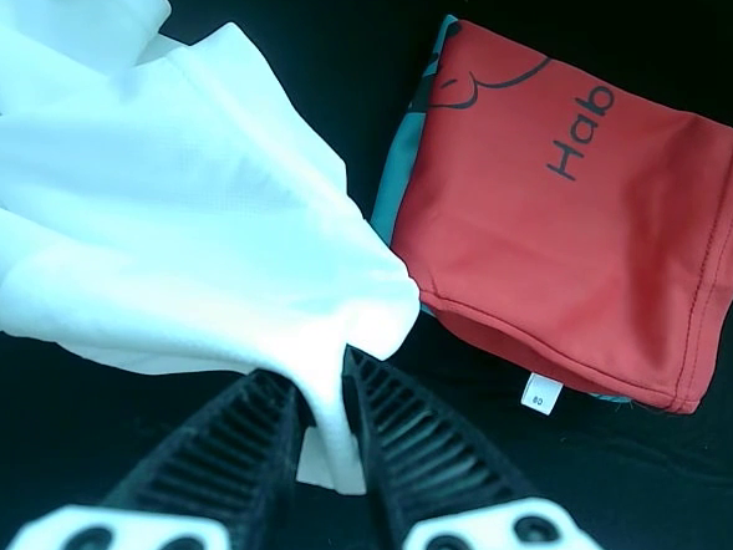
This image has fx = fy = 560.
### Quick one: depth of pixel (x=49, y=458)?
Depth: 225 mm.

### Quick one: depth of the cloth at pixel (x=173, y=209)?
Depth: 168 mm.

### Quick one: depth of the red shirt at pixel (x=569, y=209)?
Depth: 263 mm.

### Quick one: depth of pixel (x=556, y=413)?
Depth: 285 mm.

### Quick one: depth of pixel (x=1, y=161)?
Depth: 170 mm.

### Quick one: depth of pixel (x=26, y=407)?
Depth: 225 mm.

